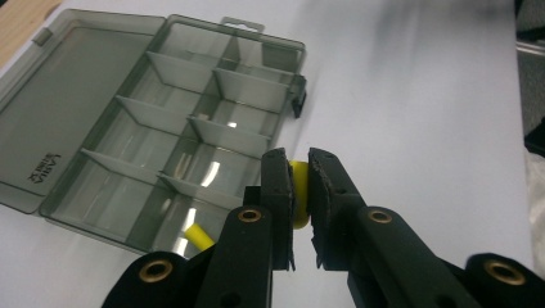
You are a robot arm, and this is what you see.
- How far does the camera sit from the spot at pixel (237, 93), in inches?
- Approximately 9.8 in.
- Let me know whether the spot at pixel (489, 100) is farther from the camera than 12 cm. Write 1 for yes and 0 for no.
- 1
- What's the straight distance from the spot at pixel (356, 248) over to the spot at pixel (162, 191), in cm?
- approx 16.5 cm
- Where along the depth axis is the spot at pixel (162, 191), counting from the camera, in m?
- Around 0.200 m.
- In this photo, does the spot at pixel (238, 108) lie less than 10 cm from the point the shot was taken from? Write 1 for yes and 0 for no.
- 0
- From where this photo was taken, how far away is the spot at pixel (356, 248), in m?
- I'd estimate 0.069 m.
